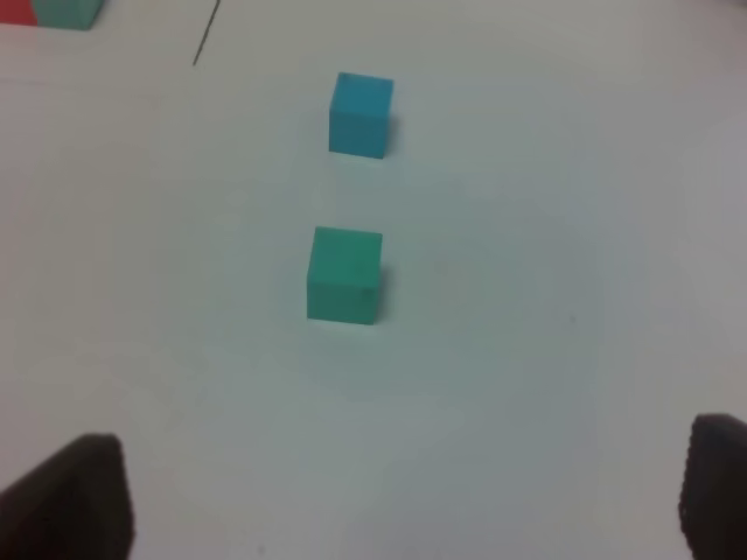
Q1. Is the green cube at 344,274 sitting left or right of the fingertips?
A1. left

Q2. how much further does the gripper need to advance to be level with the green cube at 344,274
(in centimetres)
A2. 26.9 centimeters

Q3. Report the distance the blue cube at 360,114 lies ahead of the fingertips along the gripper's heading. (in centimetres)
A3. 38.9 centimeters

